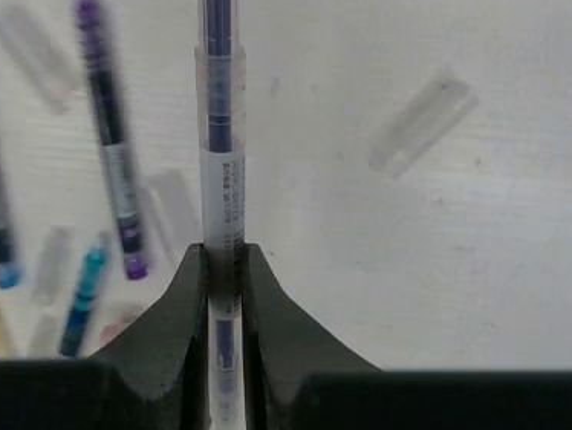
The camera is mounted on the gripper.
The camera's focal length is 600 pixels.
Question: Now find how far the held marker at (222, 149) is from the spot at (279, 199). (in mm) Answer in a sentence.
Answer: Measured in 3D, the distance from the spot at (279, 199) to the held marker at (222, 149) is 107 millimetres.

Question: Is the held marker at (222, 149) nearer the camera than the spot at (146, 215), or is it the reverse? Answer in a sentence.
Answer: Between the held marker at (222, 149) and the spot at (146, 215), the one closer to the camera is the held marker at (222, 149).

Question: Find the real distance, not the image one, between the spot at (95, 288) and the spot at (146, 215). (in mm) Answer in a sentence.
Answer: The distance separating the spot at (95, 288) and the spot at (146, 215) is roughly 40 millimetres.

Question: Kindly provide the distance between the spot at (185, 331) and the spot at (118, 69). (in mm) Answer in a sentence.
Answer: The direct distance between the spot at (185, 331) and the spot at (118, 69) works out to 152 millimetres.

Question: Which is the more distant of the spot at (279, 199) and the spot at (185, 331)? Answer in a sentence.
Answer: Between the spot at (279, 199) and the spot at (185, 331), the object deeper in the scene is the spot at (279, 199).

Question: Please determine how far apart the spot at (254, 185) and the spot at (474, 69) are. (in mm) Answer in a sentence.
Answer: The real-world distance between the spot at (254, 185) and the spot at (474, 69) is approximately 90 millimetres.

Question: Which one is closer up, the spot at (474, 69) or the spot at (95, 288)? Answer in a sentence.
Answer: Checking the spot at (474, 69) against the spot at (95, 288), the one with less depth is the spot at (474, 69).

